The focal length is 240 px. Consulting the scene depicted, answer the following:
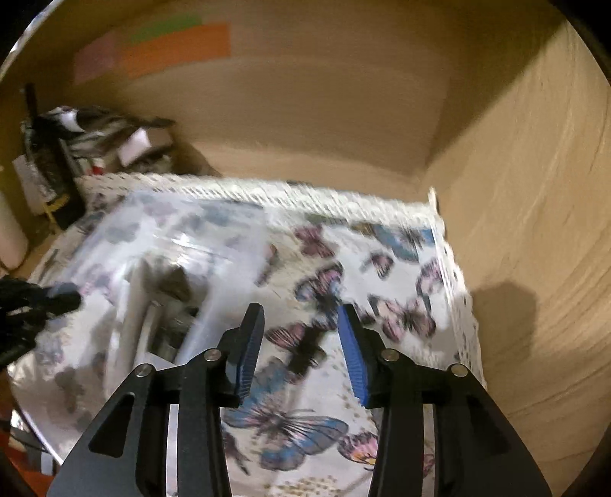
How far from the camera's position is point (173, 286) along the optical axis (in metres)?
0.197

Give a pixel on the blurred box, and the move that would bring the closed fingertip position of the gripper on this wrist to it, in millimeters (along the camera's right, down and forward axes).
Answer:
(152, 275), offset (-151, -14, 78)

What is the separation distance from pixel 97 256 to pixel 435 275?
17.06 inches

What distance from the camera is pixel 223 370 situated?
7.2 cm

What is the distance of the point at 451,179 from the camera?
0.243m

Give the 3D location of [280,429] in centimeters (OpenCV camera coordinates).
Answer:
(-1.4, 13.3, 14.2)

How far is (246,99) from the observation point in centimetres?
29.1

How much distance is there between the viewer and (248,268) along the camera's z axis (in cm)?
24.5

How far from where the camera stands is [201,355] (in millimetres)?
75

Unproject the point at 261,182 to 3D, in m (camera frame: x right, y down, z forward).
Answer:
(-0.052, -0.097, 0.312)

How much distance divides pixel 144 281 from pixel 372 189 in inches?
13.92

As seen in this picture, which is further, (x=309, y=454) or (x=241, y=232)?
(x=241, y=232)

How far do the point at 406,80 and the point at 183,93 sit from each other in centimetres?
33.8

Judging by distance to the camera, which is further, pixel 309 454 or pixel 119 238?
pixel 119 238

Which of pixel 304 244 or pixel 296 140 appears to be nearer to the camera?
pixel 304 244

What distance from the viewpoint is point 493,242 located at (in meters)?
0.162

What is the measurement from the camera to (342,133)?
31.6cm

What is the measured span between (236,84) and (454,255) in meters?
0.367
